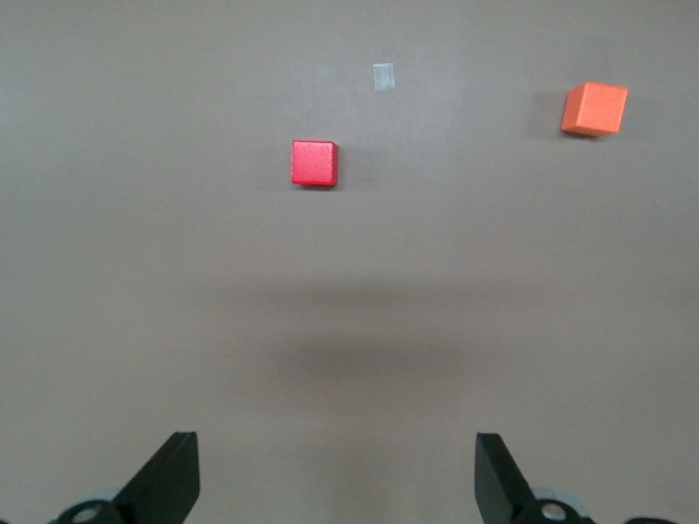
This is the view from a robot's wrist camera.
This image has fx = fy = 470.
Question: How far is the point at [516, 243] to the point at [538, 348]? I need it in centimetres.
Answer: 14.7

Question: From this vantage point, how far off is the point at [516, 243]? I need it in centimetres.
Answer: 59.1

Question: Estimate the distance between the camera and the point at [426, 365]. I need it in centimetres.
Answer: 62.9

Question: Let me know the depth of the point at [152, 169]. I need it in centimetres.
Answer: 60.0

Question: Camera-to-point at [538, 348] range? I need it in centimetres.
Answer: 61.6

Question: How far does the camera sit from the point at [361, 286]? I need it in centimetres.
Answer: 61.3

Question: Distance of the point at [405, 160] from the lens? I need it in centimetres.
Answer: 58.0

